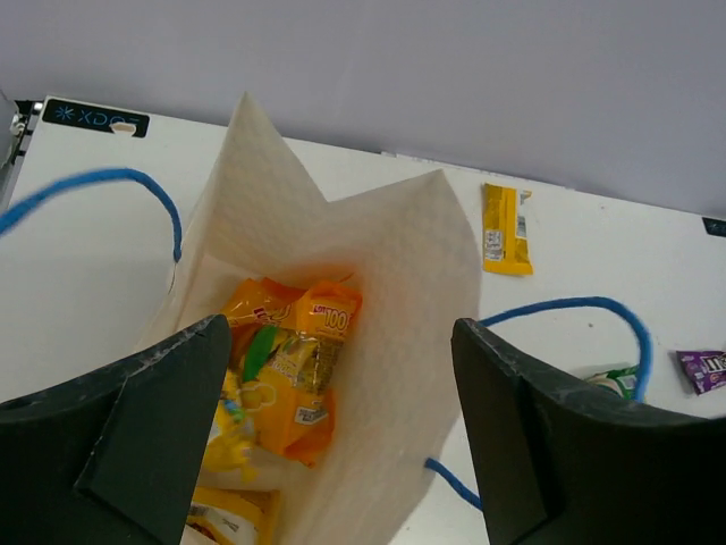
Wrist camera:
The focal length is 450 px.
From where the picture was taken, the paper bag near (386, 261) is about 0.34 m away.
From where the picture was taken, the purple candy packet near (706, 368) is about 0.60 m away.
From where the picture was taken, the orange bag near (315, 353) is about 0.38 m away.
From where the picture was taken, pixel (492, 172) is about 0.66 m away.
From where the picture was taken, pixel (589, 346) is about 0.59 m away.
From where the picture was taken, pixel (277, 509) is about 0.39 m away.
